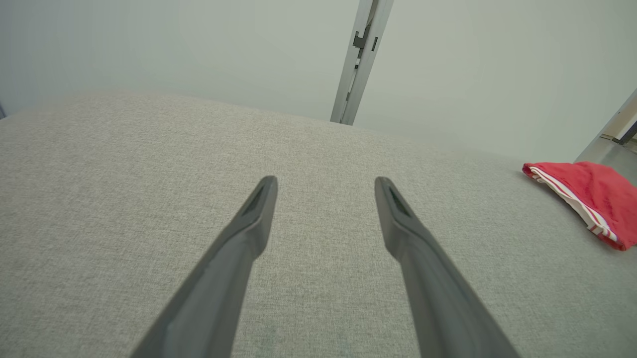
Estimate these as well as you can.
Is the spot at (x=357, y=65) out past 27 centimetres from the camera? Yes or no? Answer: Yes
What's the distance from my viewpoint to the garment near (x=589, y=197)? Roughly is fine. Say it as you would aloud. Answer: Thirty-five centimetres
The garment near (x=589, y=197) and the spot at (x=101, y=120): distance? Roughly is fine. Say it as you would aloud. Answer: Seventy centimetres
Say the depth of the spot at (x=384, y=53). Roughly is fine. Say it as you would aloud. Answer: Sixty-six centimetres
